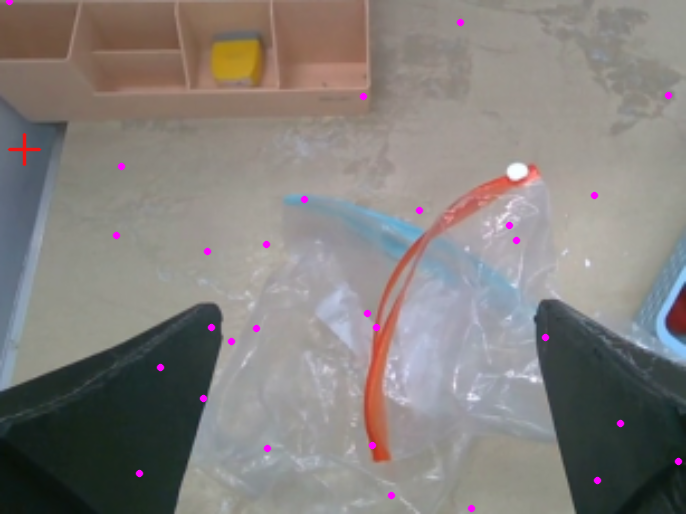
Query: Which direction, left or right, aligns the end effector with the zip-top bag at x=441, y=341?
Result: right
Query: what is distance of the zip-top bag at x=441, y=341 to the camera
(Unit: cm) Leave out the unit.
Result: 43.2
